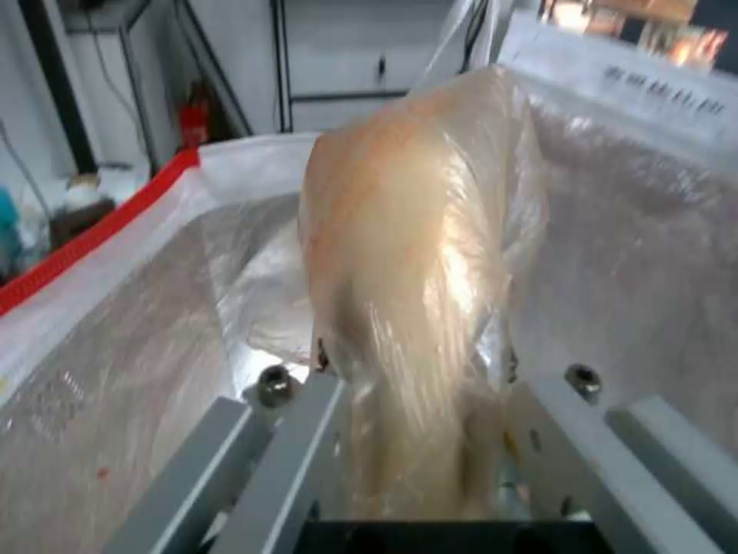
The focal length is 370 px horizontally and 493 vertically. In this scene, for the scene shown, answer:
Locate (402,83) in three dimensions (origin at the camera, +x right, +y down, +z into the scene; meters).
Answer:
(0.247, -1.109, 2.868)

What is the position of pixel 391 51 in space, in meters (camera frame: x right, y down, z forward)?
(0.158, -1.241, 2.746)

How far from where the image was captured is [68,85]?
1011 mm

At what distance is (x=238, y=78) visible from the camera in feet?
8.437

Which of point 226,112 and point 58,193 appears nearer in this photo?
point 58,193

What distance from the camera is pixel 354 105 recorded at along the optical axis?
2.852 m

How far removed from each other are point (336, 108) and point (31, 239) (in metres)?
2.272

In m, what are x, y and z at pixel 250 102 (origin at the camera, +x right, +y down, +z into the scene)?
(-0.856, -0.930, 2.668)

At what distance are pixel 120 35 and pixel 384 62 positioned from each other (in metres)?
1.828

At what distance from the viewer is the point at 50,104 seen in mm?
1053

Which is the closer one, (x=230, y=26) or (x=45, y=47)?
(x=45, y=47)

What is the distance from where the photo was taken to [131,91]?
1437 mm

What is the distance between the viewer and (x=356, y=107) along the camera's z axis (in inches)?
111.44

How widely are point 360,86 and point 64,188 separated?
2170mm

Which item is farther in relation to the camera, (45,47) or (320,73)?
(320,73)

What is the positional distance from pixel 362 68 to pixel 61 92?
2.070 metres

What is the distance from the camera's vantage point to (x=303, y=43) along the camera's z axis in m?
2.565

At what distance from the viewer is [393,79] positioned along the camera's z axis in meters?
2.852

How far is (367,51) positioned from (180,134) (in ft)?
4.413

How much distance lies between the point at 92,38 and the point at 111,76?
10.6 cm

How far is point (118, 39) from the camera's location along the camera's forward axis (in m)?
1.347
